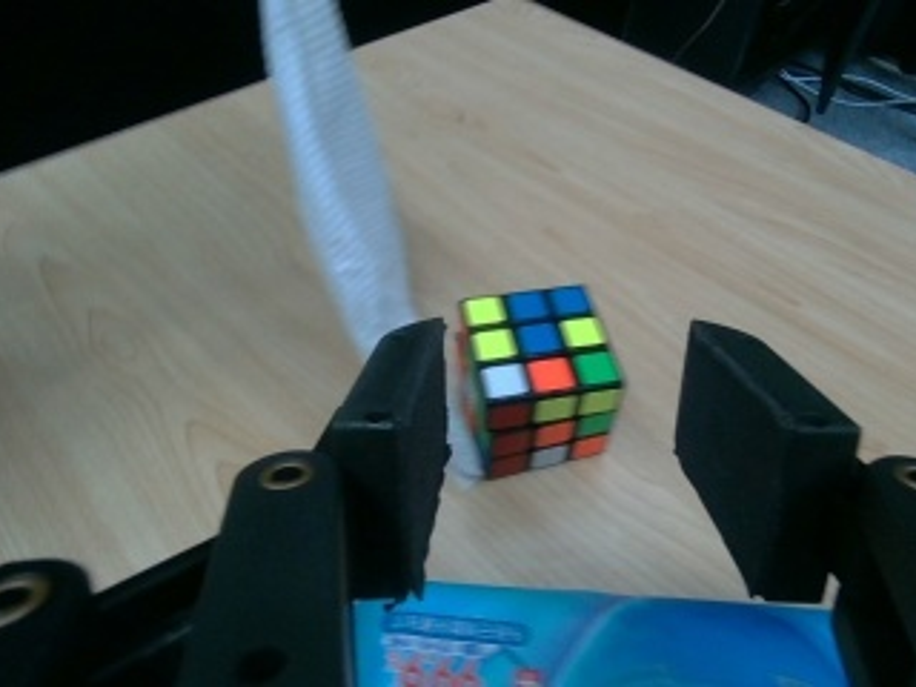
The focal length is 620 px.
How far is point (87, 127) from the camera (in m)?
0.472
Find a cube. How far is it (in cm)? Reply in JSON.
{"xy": [542, 385], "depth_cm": 23.6}
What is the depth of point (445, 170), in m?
0.421
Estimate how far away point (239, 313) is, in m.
0.328
